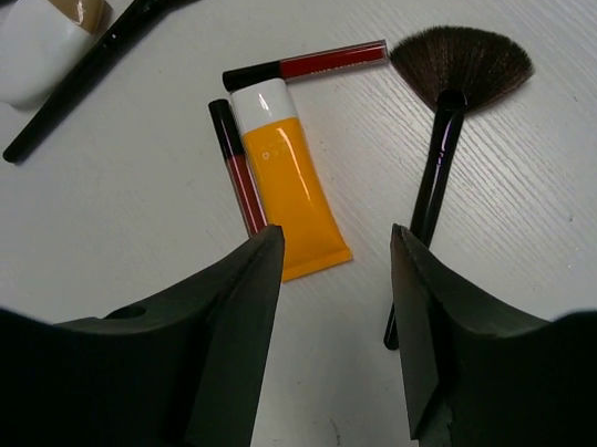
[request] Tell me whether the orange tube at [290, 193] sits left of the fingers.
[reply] Yes.
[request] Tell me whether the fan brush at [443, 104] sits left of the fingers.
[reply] No.
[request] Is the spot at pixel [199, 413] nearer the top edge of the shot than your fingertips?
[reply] No.
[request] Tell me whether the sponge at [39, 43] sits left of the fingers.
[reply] Yes.
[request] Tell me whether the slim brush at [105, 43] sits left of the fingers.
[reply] Yes.
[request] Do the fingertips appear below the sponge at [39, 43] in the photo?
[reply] Yes.
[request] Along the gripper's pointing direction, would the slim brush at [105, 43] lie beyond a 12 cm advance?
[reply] Yes.
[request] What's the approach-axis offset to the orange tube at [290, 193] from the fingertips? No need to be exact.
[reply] 0.07 m.
